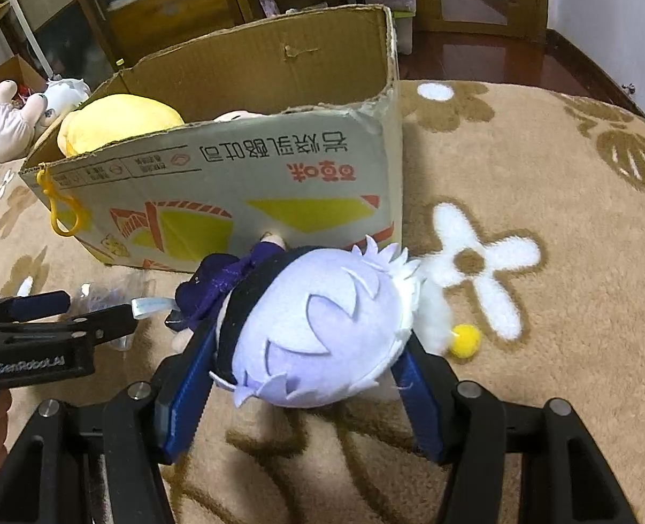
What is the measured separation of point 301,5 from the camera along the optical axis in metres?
1.085

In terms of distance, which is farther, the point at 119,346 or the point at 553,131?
the point at 553,131

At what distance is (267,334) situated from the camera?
9.4 centimetres

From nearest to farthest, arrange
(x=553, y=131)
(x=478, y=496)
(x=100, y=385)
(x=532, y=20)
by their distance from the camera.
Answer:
(x=478, y=496) → (x=100, y=385) → (x=553, y=131) → (x=532, y=20)

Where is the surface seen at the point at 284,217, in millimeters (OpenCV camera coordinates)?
(-16, -19, 142)

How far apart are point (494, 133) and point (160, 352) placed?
0.949ft

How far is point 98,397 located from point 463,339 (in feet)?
0.730

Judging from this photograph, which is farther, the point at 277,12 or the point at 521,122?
the point at 277,12

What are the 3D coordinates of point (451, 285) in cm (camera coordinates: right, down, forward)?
(7.1, 1.3, 17.1)

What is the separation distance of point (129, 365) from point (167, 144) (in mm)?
148

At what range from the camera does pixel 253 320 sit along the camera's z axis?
0.099 meters

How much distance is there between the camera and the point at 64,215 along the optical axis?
0.574 feet

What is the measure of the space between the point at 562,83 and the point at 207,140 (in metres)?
1.668

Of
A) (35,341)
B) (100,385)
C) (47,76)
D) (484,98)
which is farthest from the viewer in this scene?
(47,76)

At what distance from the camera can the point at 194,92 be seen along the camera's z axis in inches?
9.19

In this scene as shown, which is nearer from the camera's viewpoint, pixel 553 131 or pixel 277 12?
pixel 553 131

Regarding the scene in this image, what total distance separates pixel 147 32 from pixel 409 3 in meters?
1.150

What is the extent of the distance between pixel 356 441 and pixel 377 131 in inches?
5.12

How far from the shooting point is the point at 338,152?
0.344 feet

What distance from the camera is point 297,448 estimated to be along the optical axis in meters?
0.139

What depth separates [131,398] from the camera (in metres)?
0.068

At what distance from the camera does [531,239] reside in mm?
170

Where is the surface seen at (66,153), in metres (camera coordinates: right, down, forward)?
(-0.159, -0.066, 0.152)
